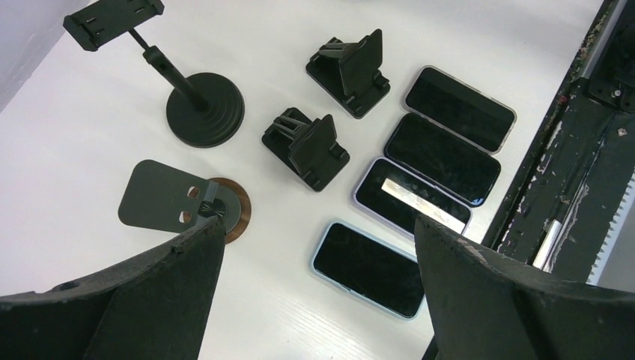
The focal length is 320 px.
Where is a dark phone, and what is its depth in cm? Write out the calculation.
Position in the image: (421, 148)
Opposite edges: (394, 131), (491, 187)
Size in the image = √((491 − 394)² + (187 − 131)²) = 112 px
Real size ≈ 15.0 cm
Depth = focal length × real size ÷ size in the image = 320 × 15.0 ÷ 112 = 42.9 cm
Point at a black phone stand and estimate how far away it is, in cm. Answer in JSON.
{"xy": [298, 139], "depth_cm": 36.9}
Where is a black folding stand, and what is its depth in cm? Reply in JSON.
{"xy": [206, 104], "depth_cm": 45.5}
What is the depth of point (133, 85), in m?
0.487
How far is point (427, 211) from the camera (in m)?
0.429
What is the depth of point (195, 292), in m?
0.113
